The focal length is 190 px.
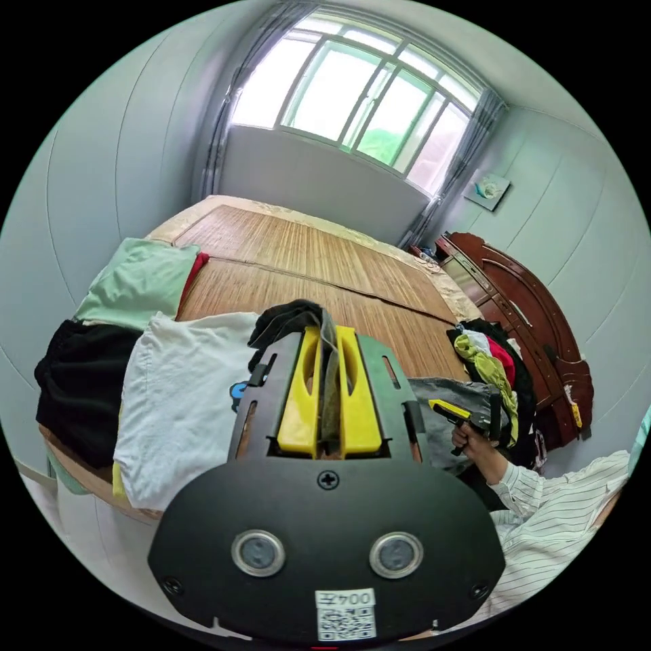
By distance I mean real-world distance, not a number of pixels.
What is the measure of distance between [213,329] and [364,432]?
0.446m

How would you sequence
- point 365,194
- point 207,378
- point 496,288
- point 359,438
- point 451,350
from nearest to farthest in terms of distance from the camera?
point 359,438 < point 207,378 < point 451,350 < point 496,288 < point 365,194

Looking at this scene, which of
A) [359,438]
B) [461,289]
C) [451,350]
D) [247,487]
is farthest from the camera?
[461,289]

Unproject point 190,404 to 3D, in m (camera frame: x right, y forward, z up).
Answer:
(-0.266, 0.302, -0.143)

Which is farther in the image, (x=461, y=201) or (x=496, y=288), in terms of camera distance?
(x=461, y=201)

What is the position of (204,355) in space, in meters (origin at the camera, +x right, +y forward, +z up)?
(-0.267, 0.365, -0.053)

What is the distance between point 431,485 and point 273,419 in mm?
61

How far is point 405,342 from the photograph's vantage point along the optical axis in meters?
0.842

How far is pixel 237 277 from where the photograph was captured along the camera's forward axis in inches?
26.91

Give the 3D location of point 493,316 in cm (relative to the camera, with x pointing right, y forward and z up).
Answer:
(151.7, 134.6, 13.7)

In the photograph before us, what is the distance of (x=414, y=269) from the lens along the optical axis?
5.427 feet

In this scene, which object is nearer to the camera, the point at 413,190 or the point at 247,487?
the point at 247,487

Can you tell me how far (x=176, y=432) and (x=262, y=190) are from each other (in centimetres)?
256.8

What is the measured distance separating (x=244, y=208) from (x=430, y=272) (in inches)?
72.96

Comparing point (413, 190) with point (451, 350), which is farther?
point (413, 190)

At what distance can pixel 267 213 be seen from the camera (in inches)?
48.59

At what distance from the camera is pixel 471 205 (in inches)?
70.94

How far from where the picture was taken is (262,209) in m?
1.255

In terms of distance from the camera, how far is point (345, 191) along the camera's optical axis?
2.008 meters

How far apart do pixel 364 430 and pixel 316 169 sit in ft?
8.535

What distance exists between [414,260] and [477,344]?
1.230m

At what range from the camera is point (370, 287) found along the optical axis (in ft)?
3.371

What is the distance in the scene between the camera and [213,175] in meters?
1.653
